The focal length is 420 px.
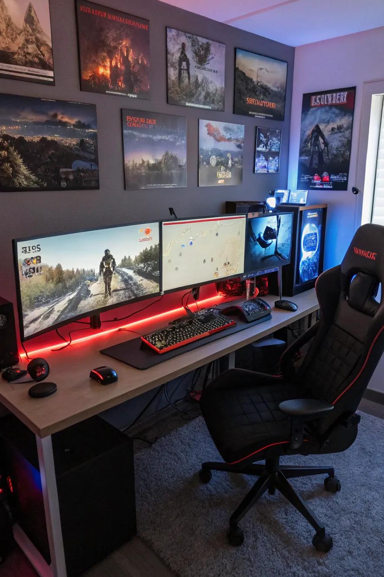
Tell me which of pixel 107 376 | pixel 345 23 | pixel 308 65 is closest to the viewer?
pixel 107 376

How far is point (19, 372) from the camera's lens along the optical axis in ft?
5.14

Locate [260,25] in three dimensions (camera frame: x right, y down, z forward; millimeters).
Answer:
(403, -1539, 2455)

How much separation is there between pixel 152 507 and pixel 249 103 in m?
2.36

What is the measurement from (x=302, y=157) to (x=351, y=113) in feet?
1.41

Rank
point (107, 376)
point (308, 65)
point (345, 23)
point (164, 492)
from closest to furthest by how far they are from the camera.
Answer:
point (107, 376) < point (164, 492) < point (345, 23) < point (308, 65)

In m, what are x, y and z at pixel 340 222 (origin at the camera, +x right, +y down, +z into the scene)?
(1.03, -0.46, 2.92)

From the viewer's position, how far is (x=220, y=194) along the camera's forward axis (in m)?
2.63

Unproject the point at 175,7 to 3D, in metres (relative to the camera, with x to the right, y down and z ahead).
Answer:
(-0.08, -1.44, 2.16)

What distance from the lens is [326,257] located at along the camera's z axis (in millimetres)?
3058

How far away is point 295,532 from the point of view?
1.81 meters

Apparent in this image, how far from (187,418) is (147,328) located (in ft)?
2.66

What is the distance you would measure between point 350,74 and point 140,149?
1557mm

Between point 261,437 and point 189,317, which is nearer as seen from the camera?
point 261,437

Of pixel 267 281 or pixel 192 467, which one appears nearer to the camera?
pixel 192 467

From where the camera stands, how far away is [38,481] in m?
1.49

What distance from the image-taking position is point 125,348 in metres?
1.83

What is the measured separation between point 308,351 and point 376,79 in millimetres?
1787

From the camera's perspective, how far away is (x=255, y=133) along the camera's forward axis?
2769mm

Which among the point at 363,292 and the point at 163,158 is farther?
the point at 163,158

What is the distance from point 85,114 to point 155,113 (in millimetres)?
421

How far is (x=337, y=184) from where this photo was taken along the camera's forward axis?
287cm

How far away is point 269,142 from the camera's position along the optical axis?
288 centimetres
